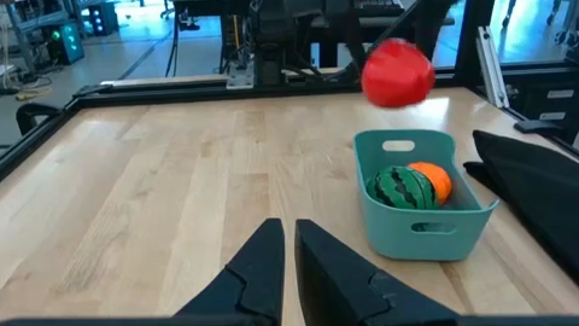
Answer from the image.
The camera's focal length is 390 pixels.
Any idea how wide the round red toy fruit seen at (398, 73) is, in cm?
5.6 cm.

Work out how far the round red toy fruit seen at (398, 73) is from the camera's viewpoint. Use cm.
32.2 cm.

